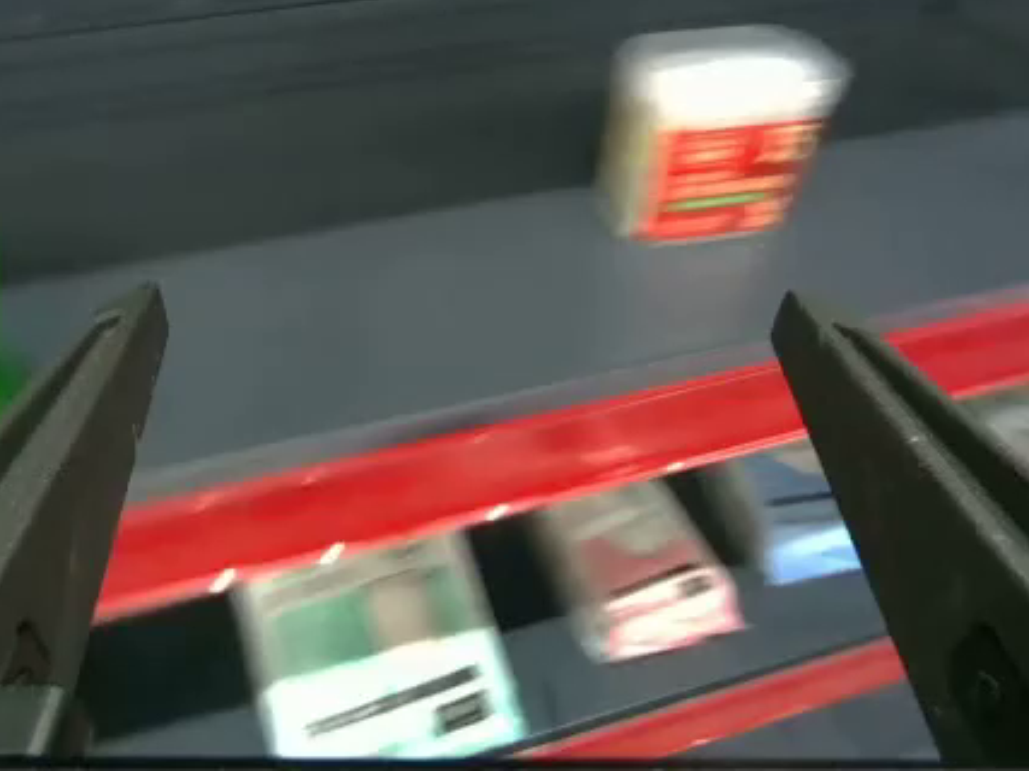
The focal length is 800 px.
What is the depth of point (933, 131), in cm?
47.1
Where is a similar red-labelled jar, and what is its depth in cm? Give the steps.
Position in the image: (724, 97)
Edge pixels: (724, 30), (724, 234)
Size in pixels = 234 - 30 = 204 px
Physical size ≈ 9.5 cm
Depth = focal length * physical size / size in pixels = 800 * 9.5 / 204 = 37.3 cm
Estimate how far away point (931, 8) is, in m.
0.610
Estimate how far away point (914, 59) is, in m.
0.542
